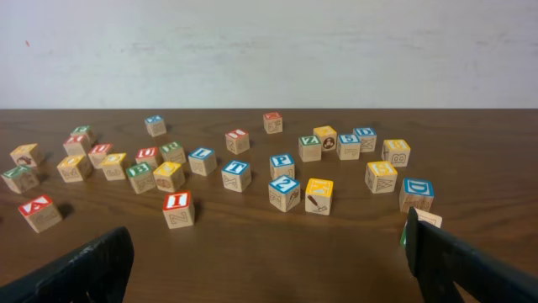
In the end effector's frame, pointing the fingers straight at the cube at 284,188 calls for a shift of 21 millimeters right and 109 millimeters down.
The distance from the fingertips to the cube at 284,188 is 241 millimeters.
